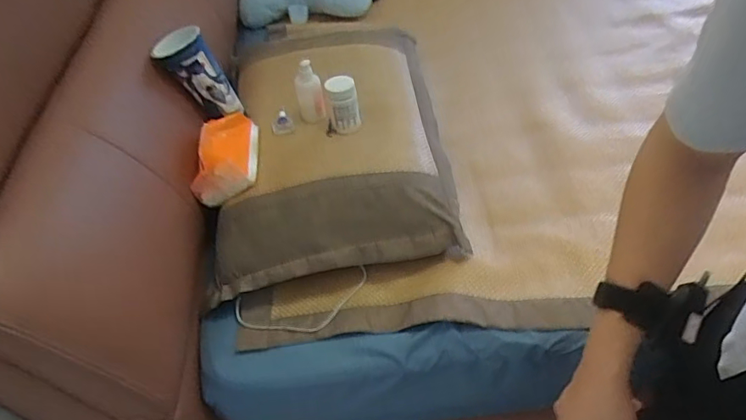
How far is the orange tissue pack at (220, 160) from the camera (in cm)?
87.9
